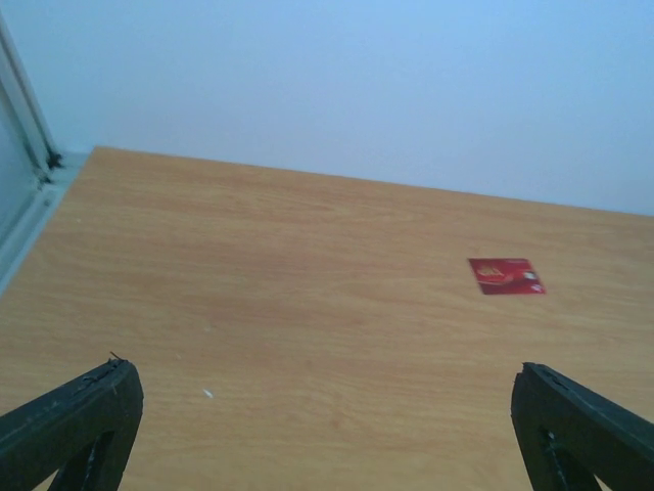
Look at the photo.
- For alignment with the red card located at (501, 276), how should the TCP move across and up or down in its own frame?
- 20.6 centimeters right / 17.2 centimeters down
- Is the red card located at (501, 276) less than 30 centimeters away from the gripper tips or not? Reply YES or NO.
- NO
